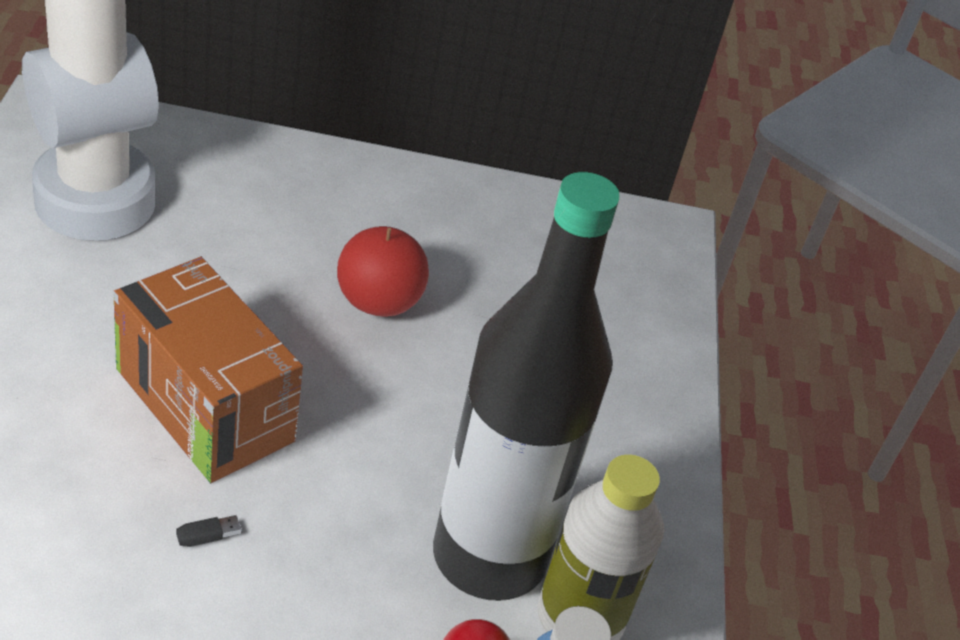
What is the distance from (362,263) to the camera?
98.8 centimetres

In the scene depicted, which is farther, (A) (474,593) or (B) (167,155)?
(B) (167,155)

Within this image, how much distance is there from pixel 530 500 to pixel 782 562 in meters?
1.378

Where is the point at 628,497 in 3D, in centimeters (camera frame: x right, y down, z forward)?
(8.2, 9.8, 76.4)

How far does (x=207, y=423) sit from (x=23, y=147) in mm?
371

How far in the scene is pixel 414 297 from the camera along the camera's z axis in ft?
3.298

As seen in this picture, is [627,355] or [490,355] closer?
[490,355]

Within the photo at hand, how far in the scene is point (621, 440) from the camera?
0.979 meters

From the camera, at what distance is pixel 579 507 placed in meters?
0.794

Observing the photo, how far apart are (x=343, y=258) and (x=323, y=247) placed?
0.253 ft

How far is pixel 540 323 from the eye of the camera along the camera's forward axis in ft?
2.371

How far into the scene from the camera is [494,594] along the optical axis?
2.822ft

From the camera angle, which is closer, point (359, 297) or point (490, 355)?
point (490, 355)

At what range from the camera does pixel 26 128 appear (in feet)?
3.670

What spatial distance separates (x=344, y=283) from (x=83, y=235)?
20.3cm

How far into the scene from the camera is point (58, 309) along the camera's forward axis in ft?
3.223

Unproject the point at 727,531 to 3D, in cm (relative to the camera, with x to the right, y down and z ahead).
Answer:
(37.7, 32.3, 210.5)
